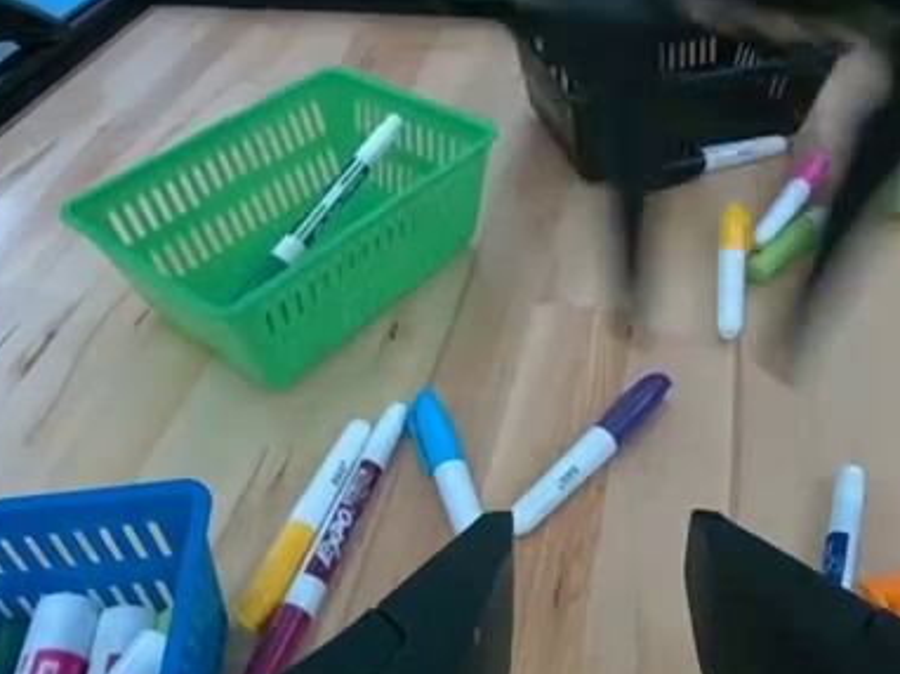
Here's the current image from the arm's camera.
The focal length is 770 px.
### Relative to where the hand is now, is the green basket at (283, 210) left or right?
Going by the photo, left.

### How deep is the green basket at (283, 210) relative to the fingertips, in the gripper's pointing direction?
About 29.3 cm, forward only.

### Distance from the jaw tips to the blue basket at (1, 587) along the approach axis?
Roughly 9.8 cm ahead of the tips.

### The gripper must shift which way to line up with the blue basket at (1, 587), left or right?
Left, no doubt.

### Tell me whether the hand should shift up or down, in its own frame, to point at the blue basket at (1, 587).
Move down.

